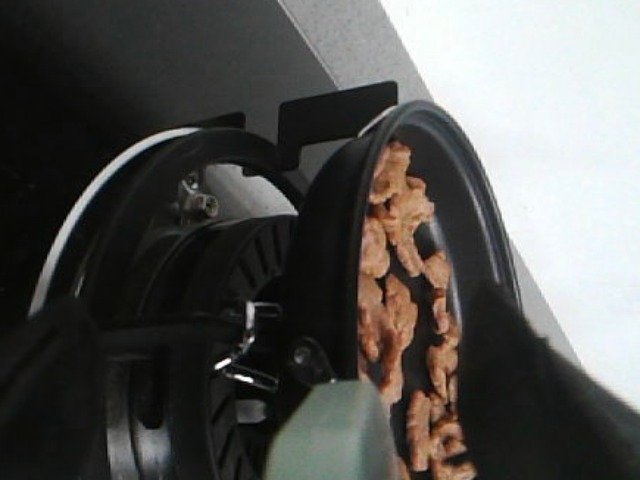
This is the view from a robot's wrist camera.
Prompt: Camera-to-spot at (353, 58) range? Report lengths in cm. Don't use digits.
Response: forty centimetres

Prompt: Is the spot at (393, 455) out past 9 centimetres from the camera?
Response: yes

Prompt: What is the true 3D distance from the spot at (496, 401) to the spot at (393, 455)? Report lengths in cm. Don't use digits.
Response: two centimetres

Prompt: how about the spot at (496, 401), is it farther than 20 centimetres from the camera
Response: no

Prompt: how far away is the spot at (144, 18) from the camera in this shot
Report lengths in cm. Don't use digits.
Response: twenty-four centimetres

